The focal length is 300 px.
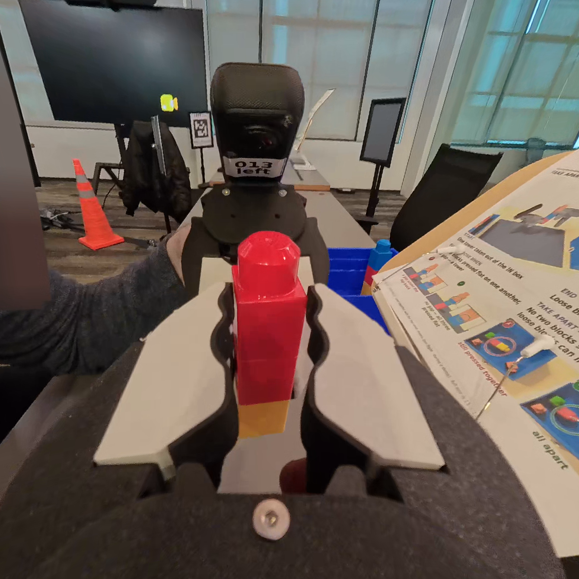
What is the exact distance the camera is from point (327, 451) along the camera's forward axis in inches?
2.70

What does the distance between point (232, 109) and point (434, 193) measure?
1.442 meters

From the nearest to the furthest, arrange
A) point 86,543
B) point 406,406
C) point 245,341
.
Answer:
point 86,543, point 406,406, point 245,341

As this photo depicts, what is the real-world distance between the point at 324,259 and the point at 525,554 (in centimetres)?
17.3

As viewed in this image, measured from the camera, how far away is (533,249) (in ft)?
0.896

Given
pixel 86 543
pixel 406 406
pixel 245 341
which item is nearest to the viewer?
pixel 86 543

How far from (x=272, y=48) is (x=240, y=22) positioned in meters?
0.474

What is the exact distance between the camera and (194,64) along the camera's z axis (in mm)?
3032

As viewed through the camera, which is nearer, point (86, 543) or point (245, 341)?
point (86, 543)

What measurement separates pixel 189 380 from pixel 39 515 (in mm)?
37

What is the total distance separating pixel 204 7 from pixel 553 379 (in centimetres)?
513.4

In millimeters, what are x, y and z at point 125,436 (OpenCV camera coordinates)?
(-36, 32, 60)

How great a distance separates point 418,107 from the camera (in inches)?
188.07

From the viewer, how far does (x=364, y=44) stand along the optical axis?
14.338 feet

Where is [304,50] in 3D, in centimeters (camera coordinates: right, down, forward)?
(16.4, -313.6, 430.6)

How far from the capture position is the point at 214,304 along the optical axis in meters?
0.107

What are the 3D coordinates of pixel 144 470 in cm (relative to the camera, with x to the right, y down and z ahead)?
(-2.9, 3.6, 5.5)

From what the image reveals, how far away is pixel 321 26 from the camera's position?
4208mm

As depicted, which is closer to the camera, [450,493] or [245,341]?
[450,493]

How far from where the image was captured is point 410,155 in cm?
514.2

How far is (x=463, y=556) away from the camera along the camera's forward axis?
0.146ft

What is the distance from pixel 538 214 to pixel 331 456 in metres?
0.330
